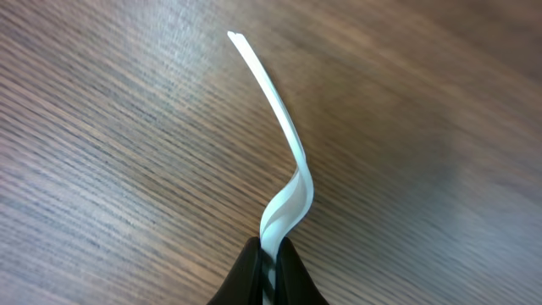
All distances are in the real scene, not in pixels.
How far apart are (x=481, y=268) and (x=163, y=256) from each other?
12.9cm

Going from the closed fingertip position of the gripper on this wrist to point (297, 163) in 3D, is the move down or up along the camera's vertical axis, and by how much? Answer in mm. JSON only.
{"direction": "up", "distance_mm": 30}

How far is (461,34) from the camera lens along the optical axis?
0.095 m

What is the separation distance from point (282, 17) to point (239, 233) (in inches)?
3.15

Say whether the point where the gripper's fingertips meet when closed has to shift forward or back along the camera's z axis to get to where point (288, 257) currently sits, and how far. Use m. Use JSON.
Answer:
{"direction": "back", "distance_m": 0.020}

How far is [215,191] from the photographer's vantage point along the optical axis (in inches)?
4.07

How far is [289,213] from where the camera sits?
105 millimetres

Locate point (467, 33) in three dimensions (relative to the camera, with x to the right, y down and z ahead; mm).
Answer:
(69, -42, 95)

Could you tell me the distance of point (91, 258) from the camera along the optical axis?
10.7cm

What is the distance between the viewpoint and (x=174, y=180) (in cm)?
10.2

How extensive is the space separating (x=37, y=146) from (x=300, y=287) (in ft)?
0.341

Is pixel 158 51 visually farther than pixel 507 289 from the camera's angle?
No

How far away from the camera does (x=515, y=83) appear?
0.323ft

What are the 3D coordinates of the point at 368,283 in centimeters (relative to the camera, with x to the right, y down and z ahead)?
(4.0, 5.3, 11.2)

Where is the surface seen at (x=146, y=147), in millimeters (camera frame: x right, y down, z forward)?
(-45, -2, 100)

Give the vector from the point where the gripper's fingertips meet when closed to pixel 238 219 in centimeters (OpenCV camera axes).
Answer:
(-1.2, -0.9, 1.0)

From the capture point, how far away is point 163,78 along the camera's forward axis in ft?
0.313

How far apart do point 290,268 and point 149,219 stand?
0.062 m

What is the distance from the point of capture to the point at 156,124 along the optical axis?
98 mm

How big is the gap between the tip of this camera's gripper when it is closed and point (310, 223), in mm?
21

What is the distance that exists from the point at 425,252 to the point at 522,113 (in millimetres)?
63

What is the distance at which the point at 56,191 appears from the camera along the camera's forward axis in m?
0.102

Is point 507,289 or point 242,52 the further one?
point 507,289

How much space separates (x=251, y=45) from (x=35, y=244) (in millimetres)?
112
